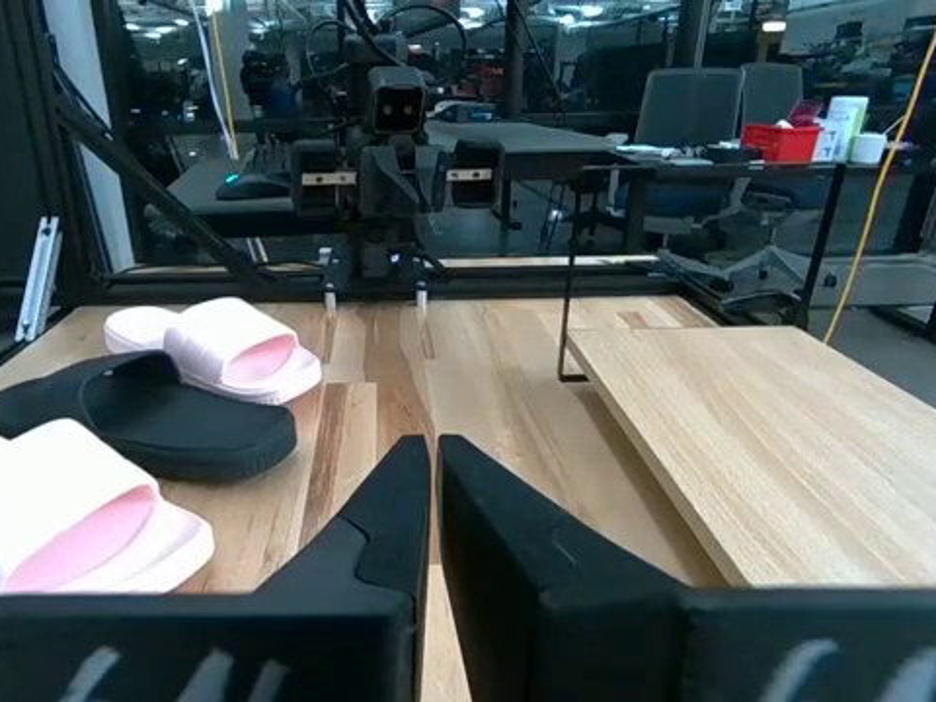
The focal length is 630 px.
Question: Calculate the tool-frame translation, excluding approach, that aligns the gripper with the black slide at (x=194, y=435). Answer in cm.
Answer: left by 14 cm and down by 15 cm

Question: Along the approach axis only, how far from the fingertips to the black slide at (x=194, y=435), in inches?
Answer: 11 in

